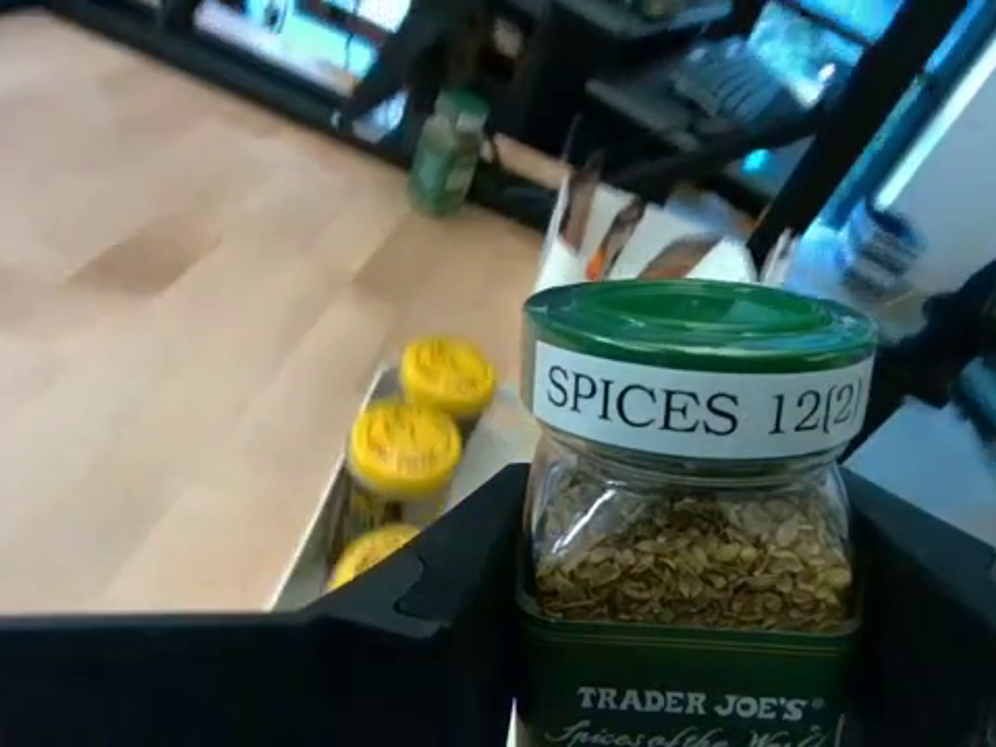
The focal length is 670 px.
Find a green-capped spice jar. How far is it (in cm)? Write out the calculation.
Pixel: (689, 478)
Opposite edges: (523, 508), (848, 522)
Apparent size = √((848 − 523)² + (522 − 508)²) = 325 px
Physical size ≈ 4.0 cm
Distance from the camera = focal length × physical size / apparent size = 670 × 4.0 / 325 = 8.2 cm
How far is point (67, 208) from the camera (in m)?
0.464
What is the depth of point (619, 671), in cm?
7.7
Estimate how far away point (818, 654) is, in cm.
7.7
